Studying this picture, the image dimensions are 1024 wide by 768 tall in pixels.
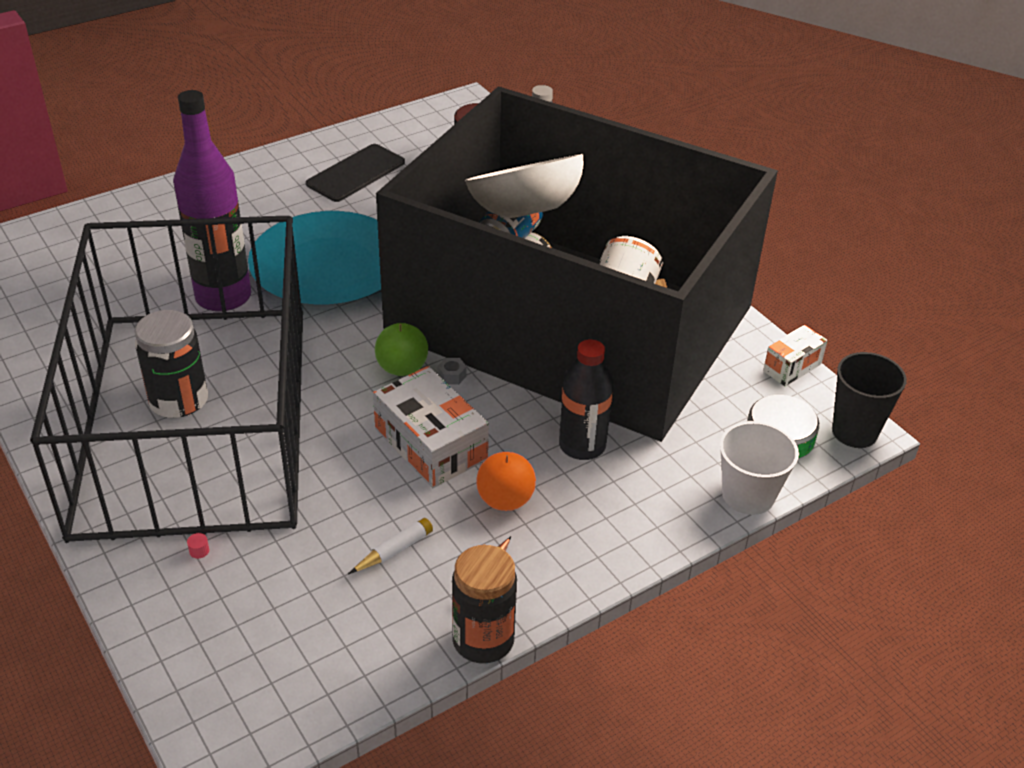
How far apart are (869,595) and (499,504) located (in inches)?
52.42

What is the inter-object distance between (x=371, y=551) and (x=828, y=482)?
540 millimetres

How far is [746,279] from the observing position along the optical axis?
161.8cm

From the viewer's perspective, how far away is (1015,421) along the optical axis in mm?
2854

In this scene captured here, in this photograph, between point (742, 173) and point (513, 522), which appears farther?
point (742, 173)

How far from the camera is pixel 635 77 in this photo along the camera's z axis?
156.79 inches

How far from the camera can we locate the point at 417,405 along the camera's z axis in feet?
4.775

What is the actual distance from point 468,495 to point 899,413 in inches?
67.24

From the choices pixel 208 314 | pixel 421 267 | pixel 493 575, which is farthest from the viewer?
pixel 208 314

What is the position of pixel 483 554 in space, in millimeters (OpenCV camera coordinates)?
(-28, 166, 1220)

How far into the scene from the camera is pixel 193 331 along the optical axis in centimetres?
147.0

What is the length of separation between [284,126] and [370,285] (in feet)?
7.089

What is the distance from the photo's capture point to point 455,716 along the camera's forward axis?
2.246 m

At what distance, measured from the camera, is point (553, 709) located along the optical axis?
7.423 feet

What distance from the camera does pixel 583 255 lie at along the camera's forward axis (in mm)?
1778

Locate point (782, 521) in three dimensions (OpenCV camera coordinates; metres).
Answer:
(0.311, 0.158, 1.436)

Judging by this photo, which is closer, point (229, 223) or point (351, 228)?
point (229, 223)
